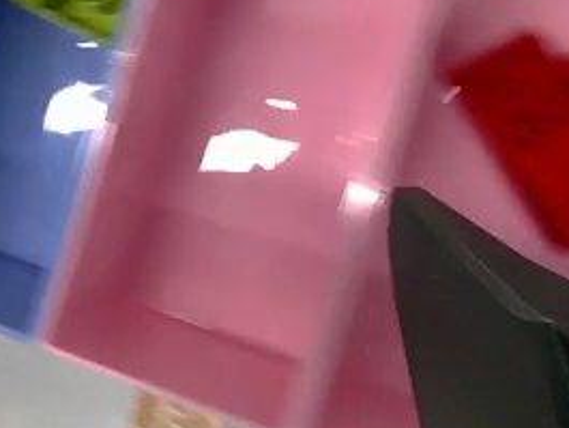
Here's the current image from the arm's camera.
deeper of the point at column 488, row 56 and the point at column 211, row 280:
the point at column 211, row 280
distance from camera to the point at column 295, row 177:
0.293 m
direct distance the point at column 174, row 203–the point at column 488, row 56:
0.117 m
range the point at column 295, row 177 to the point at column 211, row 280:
0.046 m
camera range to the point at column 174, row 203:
0.298 m
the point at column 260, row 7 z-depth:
0.290 m
